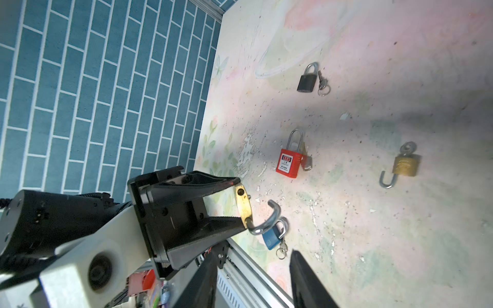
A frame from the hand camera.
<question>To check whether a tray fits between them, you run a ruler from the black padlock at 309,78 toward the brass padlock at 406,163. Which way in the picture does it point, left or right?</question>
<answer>Right.</answer>
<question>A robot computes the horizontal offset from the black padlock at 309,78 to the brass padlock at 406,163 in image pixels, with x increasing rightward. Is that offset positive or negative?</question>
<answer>Positive.</answer>
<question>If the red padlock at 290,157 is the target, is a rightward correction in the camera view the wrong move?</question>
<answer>No.</answer>
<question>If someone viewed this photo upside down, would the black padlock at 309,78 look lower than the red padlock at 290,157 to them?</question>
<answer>Yes.</answer>
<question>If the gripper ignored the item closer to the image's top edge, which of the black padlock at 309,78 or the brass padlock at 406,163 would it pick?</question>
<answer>The brass padlock.</answer>
